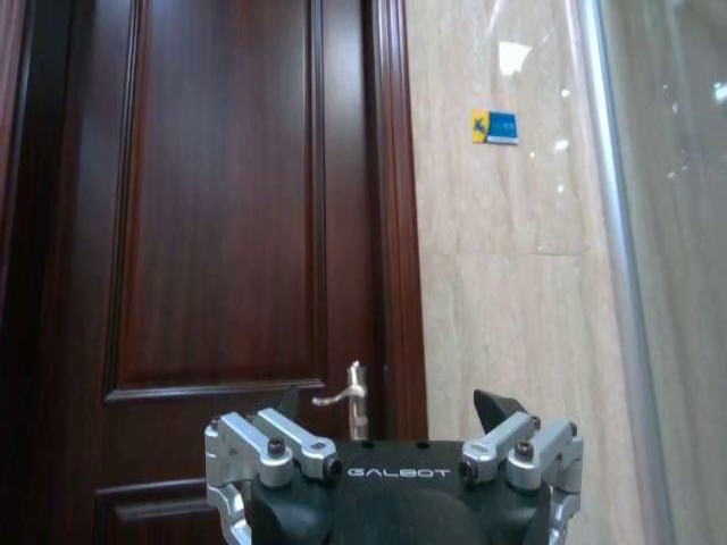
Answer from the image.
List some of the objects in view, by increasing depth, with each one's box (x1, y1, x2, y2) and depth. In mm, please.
metal pole: [579, 0, 675, 545]; 796 mm
silver door handle: [312, 361, 368, 441]; 811 mm
brown wooden door: [28, 0, 383, 543]; 826 mm
blue and yellow sign: [471, 109, 518, 145]; 898 mm

